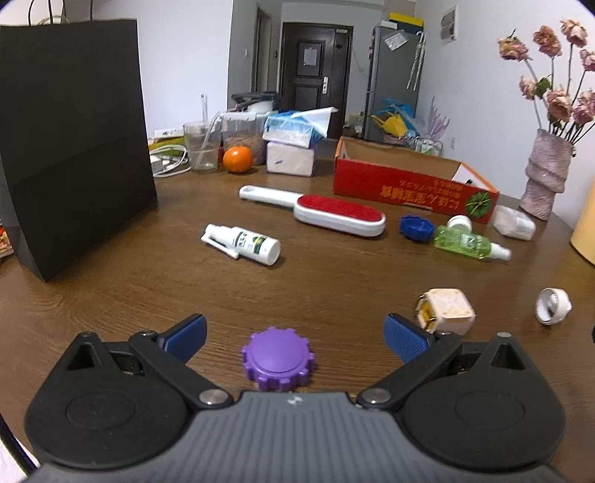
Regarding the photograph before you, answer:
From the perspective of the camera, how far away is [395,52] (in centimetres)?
231.0

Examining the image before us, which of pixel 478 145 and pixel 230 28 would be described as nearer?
pixel 478 145

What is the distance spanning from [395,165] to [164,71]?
2863 millimetres

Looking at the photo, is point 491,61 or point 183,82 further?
point 183,82

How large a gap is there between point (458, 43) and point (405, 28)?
1170 mm

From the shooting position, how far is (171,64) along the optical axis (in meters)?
2.235

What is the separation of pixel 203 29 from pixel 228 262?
2919mm

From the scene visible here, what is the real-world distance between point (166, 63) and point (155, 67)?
0.152 meters

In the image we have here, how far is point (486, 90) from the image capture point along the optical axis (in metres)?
1.167

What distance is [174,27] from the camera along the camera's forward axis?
200.2 cm

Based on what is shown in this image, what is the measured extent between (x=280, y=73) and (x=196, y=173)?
4.462m

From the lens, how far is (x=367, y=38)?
349.0 centimetres

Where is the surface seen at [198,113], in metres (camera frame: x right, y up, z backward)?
(-1.019, 1.400, -2.527)

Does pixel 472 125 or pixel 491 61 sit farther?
pixel 472 125

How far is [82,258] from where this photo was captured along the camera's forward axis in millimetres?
290

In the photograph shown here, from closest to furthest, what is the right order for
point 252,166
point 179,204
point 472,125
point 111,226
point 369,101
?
point 111,226
point 179,204
point 252,166
point 472,125
point 369,101

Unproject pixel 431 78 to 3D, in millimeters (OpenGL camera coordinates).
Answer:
(1304, 1621, -2076)

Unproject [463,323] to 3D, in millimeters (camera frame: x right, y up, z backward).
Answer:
(151, -69, -212)

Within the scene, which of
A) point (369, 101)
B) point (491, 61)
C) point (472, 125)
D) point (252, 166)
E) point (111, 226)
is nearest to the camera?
point (111, 226)

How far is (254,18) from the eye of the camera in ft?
8.269

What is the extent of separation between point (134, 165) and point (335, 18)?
477.1 centimetres

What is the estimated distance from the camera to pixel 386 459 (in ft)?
0.127

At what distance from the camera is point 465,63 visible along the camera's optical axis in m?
1.371
